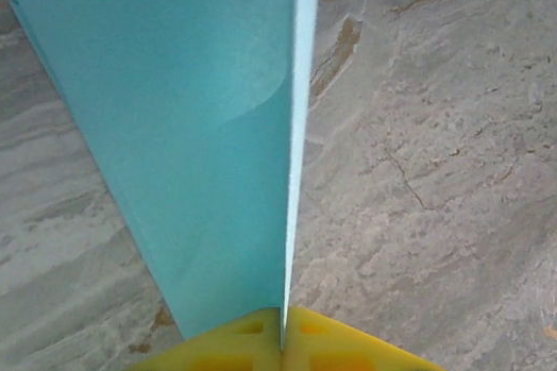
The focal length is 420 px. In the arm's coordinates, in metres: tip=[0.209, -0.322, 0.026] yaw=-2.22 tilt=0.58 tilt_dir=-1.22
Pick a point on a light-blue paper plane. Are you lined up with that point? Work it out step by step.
Light-blue paper plane: at (169, 30)
Where the gripper would land: (264, 317)
Offset right in the image ≈ -0.024 m
Offset up in the image ≈ 0.066 m
Image right, in the arm's axes = (cos(yaw), sin(yaw)) = (cos(-2.22), sin(-2.22)) = (-0.605, -0.797)
Image up, in the arm's axes = (-sin(yaw), cos(yaw)) = (0.797, -0.605)
Move = offset right × image right + offset up × image up = -0.024 × (-0.605, -0.797) + 0.066 × (0.797, -0.605) = (0.067, -0.021) m
New position = tip + move = (0.209, -0.322) + (0.067, -0.021) = (0.276, -0.343) m
Distance to move = √(0.067² + (-0.021)²) = 0.070 m
Lined up (within 0.02 m)? 0.070 ≥ 0.02, so no
